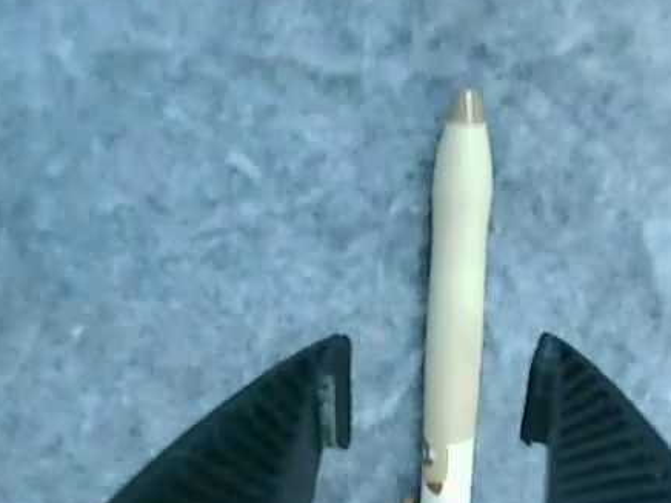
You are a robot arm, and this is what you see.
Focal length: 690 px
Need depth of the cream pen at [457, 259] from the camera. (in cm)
About 13.1 centimeters
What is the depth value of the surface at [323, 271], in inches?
About 5.5 inches
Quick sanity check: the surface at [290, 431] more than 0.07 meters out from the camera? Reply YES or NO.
YES
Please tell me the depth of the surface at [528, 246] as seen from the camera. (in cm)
About 13.5 centimeters
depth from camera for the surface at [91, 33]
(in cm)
About 13.1 centimeters
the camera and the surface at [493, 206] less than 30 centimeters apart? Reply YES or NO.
YES
